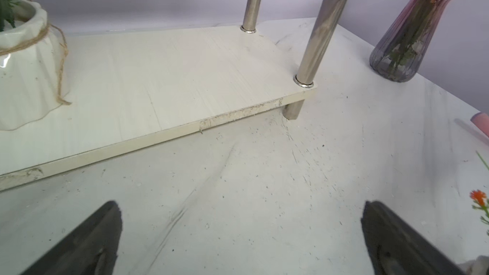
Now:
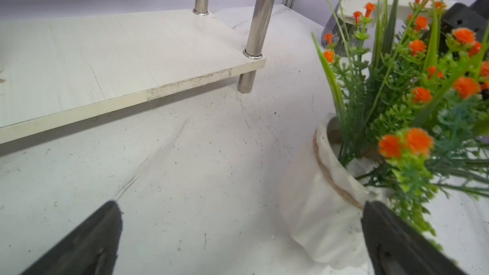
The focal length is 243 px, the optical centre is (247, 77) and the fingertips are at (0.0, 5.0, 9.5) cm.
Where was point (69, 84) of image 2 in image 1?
[128, 110]
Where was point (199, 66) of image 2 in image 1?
[250, 94]
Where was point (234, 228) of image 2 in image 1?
out of view
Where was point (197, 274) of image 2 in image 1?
out of view
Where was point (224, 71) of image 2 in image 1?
[275, 101]
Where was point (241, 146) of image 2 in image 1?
[288, 183]
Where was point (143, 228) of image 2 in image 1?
[192, 271]
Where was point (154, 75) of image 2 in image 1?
[206, 103]
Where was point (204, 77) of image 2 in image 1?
[255, 107]
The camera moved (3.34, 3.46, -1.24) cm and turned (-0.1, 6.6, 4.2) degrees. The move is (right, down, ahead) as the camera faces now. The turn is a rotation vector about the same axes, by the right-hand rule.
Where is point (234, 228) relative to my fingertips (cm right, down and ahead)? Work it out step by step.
Match in image 1: out of view, so can't triangulate
Depth by eye ≈ 23.3 cm
Right of the camera ≈ -1.3 cm
Down from the camera ≈ 13.6 cm
From the fingertips = (right, down, depth) − fingertips = (-1.3, 13.6, 23.3) − (0.0, 5.0, 9.5) = (-1.3, 8.6, 13.8) cm
Between the fingers? no
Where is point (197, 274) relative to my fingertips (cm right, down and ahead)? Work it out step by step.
Match in image 1: out of view, so can't triangulate
Depth by eye ≈ 19.9 cm
Right of the camera ≈ -4.1 cm
Down from the camera ≈ 15.1 cm
From the fingertips = (right, down, depth) − fingertips = (-4.1, 15.1, 19.9) − (0.0, 5.0, 9.5) = (-4.1, 10.1, 10.4) cm
Between the fingers? no
